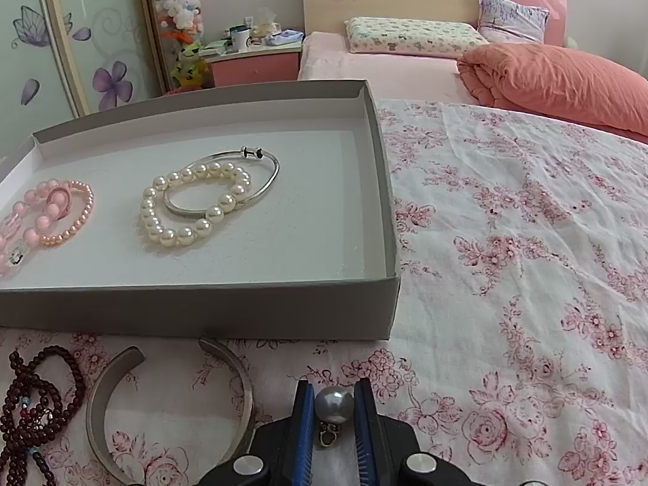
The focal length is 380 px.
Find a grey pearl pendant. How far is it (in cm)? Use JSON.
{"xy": [333, 402], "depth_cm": 11.8}
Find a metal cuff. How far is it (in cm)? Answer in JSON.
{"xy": [130, 358], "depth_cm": 13.5}
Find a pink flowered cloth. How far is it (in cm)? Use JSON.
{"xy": [596, 333], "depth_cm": 14.2}
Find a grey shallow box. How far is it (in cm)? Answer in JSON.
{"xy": [306, 262], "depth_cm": 17.1}
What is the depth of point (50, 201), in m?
0.203
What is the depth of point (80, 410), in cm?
12.4
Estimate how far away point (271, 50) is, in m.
1.491
